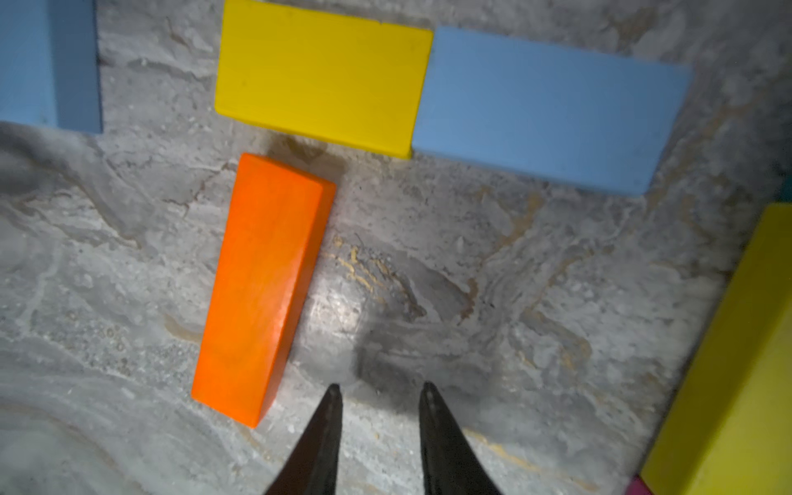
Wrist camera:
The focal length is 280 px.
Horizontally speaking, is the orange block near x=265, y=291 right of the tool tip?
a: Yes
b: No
b
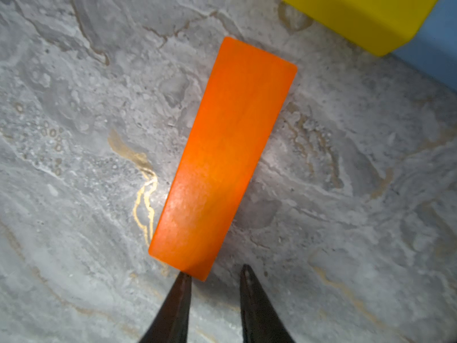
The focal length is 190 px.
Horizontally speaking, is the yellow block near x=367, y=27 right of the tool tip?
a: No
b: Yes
b
